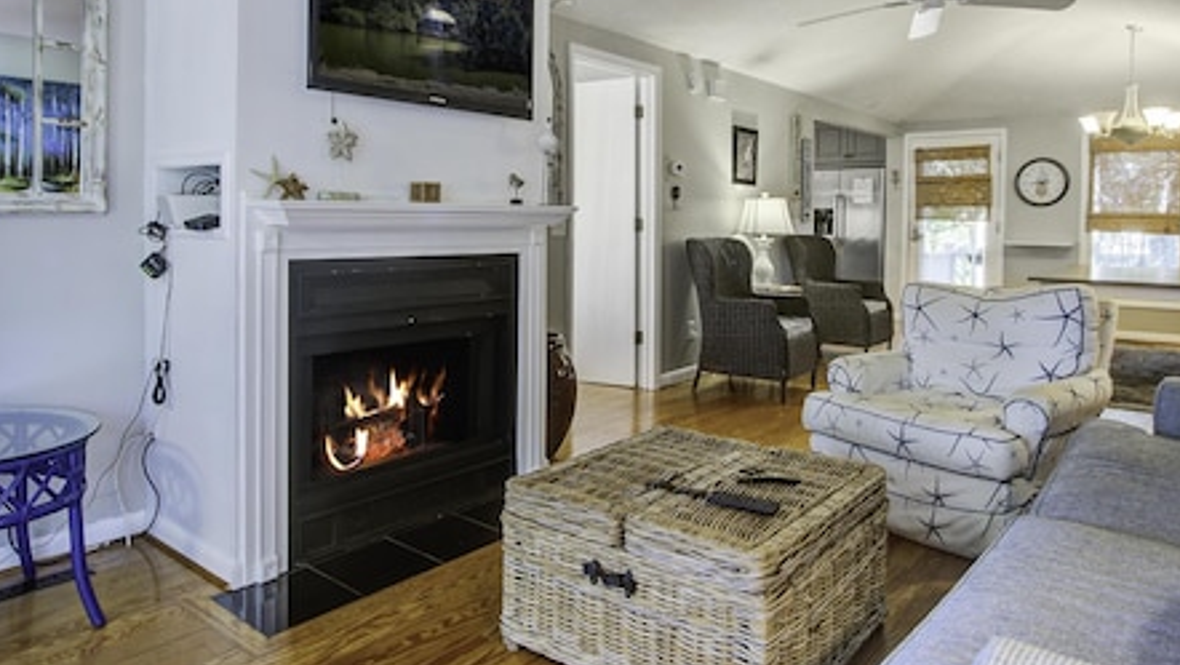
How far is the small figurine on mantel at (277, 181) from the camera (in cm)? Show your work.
Edge pixels: (257, 169), (299, 200)
Physical span ≈ 16.7 cm
Span in the image = √((299 - 257)² + (200 - 169)²) = 52 px
Focal length ≈ 810 px
Distance from the camera = focal length × physical span / span in the image = 810 × 16.7 / 52 = 260.1 cm
